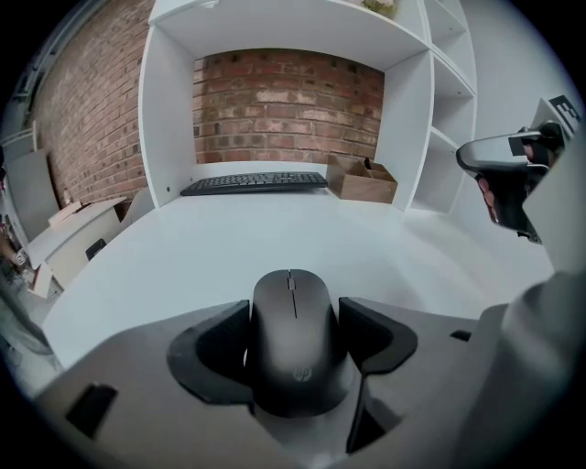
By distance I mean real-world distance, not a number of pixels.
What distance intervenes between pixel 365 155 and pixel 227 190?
1.925 feet

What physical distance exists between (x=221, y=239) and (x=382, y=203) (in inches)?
17.43

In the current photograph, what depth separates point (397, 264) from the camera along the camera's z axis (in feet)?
0.553

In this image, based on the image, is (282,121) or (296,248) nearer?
(296,248)

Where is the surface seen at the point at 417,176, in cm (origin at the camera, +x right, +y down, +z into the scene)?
(34.1, -15.8, 29.3)

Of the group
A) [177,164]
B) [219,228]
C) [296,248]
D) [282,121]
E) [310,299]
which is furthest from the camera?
[282,121]

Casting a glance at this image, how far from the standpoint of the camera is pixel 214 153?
0.483 metres

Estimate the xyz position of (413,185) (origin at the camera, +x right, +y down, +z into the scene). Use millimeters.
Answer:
(335, -135, 310)

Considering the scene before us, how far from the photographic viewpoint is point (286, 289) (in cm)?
9.5

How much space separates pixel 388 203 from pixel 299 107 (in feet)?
1.578

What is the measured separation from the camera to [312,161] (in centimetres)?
54.3

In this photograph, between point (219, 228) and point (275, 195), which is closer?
point (219, 228)

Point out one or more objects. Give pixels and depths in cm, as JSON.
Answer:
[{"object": "computer mouse", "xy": [294, 329], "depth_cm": 7.1}]

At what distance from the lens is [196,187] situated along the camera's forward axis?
0.366m

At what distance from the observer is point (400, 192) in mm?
361

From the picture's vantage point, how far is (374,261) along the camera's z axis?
0.173 m

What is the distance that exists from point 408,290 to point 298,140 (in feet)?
1.908

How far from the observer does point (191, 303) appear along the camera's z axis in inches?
4.14
